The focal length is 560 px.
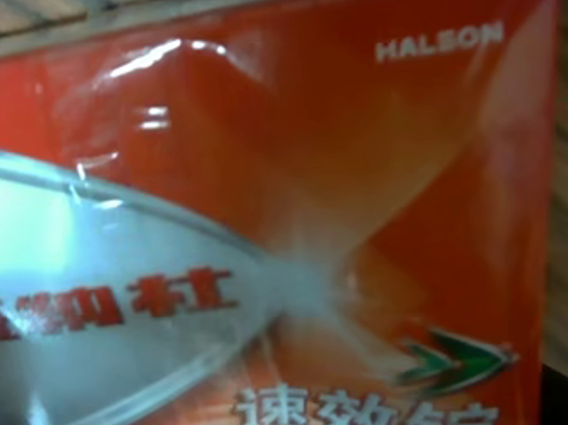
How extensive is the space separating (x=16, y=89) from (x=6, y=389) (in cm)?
4.1

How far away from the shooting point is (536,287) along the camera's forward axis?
59 millimetres

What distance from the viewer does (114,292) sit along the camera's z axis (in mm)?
61

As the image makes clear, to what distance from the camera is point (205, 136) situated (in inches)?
2.02

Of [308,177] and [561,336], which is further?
[561,336]

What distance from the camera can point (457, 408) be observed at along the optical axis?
0.067 m

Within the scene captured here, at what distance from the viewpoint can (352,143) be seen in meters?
0.051

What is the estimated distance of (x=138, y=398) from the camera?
0.068 m

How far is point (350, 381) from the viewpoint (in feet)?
0.214

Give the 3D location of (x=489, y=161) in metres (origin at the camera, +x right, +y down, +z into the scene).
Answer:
(0.018, -0.005, 0.052)

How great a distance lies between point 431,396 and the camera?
0.216 ft

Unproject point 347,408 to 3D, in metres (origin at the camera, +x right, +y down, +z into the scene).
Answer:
(0.007, 0.023, 0.067)

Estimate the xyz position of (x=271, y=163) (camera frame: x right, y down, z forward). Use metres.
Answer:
(-0.001, -0.005, 0.053)

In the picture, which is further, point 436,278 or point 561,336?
point 561,336

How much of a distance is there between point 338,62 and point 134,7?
0.110 feet

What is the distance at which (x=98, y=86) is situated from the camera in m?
0.050

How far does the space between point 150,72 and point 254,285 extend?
24mm

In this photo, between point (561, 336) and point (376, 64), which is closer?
point (376, 64)
